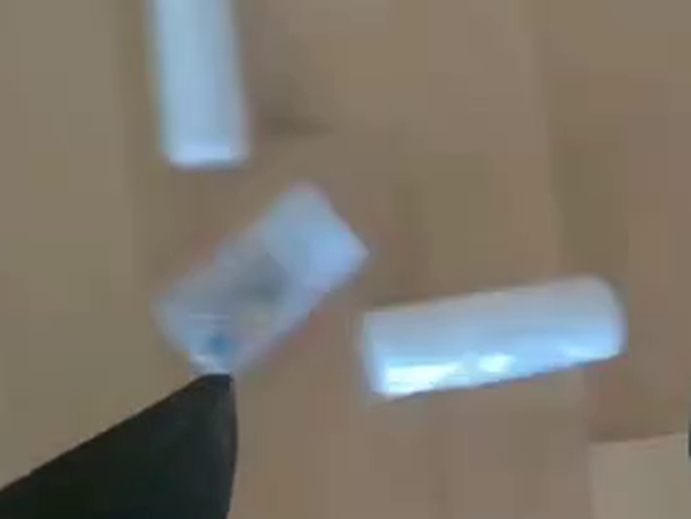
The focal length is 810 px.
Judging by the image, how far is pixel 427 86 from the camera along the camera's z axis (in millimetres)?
271

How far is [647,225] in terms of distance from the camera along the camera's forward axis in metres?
0.263

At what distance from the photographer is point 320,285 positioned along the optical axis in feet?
0.830

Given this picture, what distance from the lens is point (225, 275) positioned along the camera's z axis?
0.251 metres

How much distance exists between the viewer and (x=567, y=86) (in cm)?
26.7

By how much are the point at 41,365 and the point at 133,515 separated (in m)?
0.220

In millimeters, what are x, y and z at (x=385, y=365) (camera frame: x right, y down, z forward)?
(13, 33, 250)

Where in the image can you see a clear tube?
[255,275]

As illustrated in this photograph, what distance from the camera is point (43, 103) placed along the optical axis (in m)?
0.282

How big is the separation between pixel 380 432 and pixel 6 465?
0.415 feet

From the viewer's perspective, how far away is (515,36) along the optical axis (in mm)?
269

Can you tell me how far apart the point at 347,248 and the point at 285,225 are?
0.066ft

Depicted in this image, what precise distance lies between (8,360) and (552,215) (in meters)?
0.188

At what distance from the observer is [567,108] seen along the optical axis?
10.51 inches

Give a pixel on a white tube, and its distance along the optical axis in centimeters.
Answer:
(492,333), 24.7 centimeters

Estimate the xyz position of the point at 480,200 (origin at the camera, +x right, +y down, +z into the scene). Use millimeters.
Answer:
(45, -19, 268)
